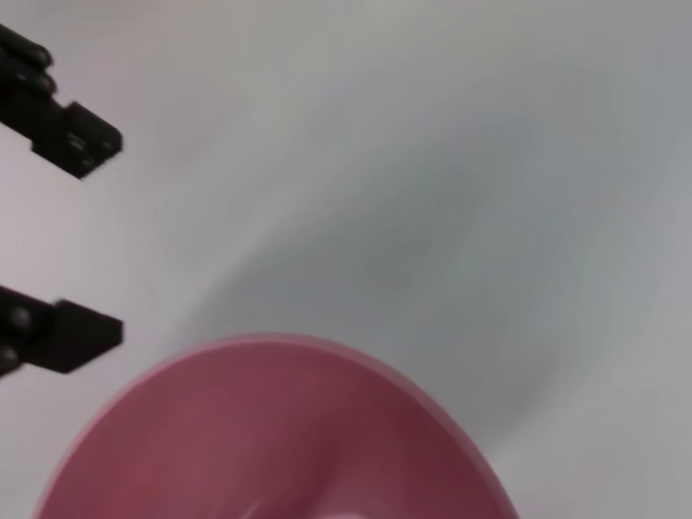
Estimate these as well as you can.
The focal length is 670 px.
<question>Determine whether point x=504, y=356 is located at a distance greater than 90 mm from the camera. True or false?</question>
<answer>true</answer>
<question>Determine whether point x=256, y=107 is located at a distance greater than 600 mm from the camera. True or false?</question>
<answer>false</answer>
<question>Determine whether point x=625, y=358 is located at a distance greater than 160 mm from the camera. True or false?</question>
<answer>true</answer>
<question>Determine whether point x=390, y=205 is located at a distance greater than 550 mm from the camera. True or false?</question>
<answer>false</answer>
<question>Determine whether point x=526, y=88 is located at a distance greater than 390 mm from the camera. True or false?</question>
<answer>false</answer>
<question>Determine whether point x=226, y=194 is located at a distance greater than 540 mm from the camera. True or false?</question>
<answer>false</answer>
